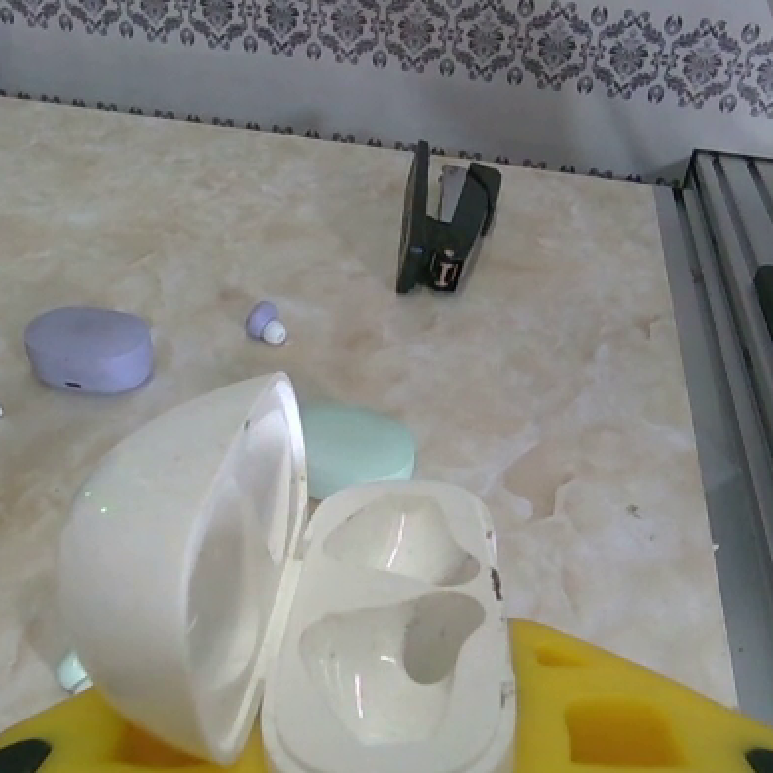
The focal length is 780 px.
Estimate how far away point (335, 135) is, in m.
0.731
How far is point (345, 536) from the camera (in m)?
0.084
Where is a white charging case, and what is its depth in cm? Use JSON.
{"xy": [351, 625], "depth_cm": 7.0}
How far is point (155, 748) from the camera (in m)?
0.065
